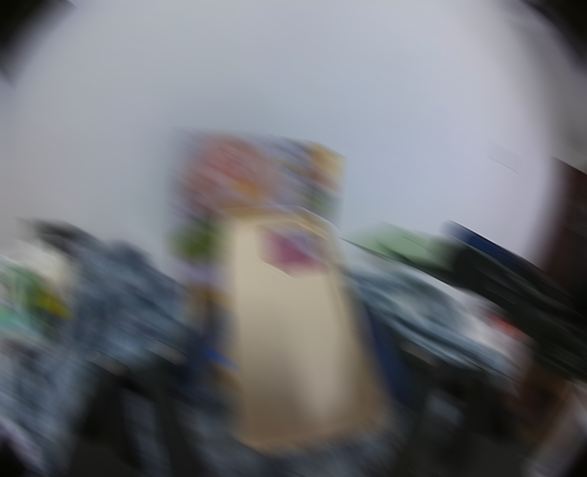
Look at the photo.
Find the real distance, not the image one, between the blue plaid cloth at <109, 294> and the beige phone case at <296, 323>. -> 0.345 m
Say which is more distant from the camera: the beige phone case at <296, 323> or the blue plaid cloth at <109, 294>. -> the blue plaid cloth
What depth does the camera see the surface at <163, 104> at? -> 0.325 m
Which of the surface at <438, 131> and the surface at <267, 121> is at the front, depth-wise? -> the surface at <267, 121>
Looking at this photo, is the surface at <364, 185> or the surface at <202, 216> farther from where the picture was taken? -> the surface at <364, 185>
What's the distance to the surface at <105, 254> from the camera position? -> 0.305 m
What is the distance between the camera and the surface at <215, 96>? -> 0.353 m
